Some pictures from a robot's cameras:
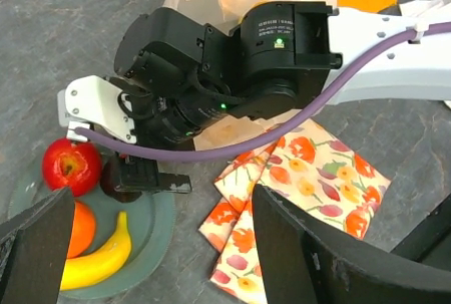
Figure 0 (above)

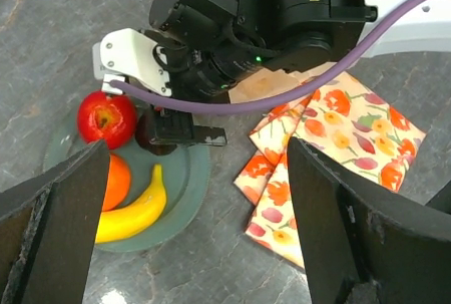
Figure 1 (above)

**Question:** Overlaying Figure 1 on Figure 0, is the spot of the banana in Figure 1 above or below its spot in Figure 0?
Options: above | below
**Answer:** above

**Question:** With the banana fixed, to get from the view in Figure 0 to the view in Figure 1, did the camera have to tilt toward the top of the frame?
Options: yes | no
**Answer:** no

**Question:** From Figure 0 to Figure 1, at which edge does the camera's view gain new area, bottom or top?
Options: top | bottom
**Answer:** bottom

